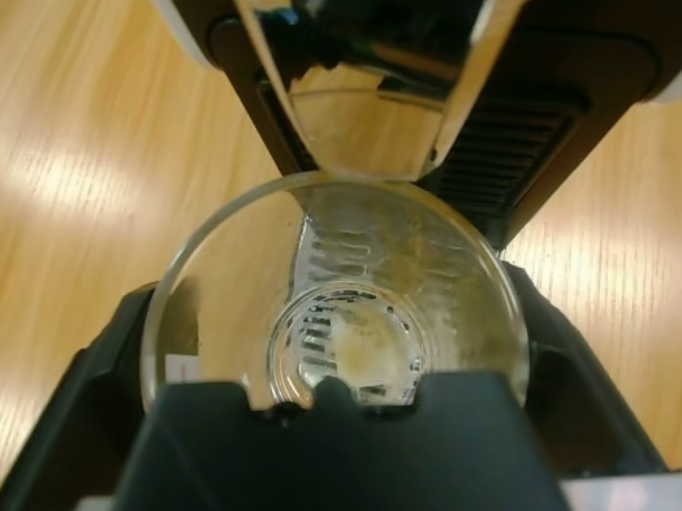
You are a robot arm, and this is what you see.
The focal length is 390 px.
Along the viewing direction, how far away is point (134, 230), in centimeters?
About 21.5 cm.

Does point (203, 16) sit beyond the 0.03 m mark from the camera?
Yes.

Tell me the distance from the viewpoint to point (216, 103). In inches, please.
About 9.2 in.

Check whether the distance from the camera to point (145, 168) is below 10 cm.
No.

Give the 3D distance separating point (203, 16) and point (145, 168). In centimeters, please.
About 18.0 cm.

